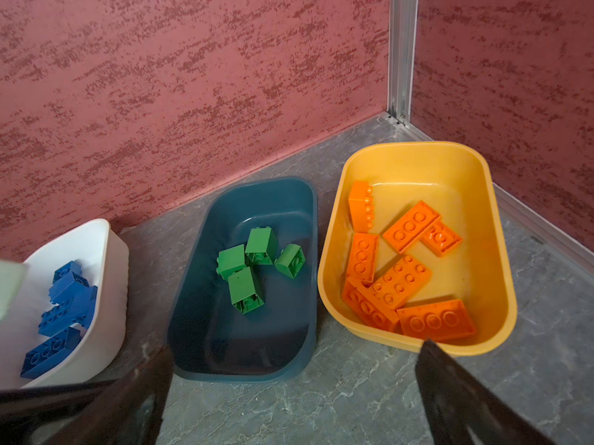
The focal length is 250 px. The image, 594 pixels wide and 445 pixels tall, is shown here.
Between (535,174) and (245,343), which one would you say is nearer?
(245,343)

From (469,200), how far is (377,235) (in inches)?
4.62

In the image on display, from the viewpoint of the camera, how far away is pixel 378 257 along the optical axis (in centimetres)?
32.3

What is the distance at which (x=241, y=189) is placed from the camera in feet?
1.25

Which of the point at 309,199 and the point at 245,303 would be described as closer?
the point at 245,303

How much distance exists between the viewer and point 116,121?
391 millimetres

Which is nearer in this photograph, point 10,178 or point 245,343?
point 245,343

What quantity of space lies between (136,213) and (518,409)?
2.035 feet

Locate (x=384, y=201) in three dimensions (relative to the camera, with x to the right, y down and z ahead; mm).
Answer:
(127, -30, 370)

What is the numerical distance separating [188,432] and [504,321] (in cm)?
31.1

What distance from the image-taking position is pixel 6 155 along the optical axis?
0.37 m

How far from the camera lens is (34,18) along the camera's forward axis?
29.1 centimetres

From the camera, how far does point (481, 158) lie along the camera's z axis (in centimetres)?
29.5

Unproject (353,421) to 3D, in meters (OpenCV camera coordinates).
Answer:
(0.052, 0.172, 0.238)

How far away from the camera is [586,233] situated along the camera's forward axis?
312mm

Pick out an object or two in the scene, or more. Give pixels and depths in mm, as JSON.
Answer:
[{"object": "yellow bowl", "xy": [500, 277], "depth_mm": 220}]

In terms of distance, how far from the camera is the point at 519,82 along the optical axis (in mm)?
312

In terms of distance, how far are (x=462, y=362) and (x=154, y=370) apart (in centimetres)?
26.9
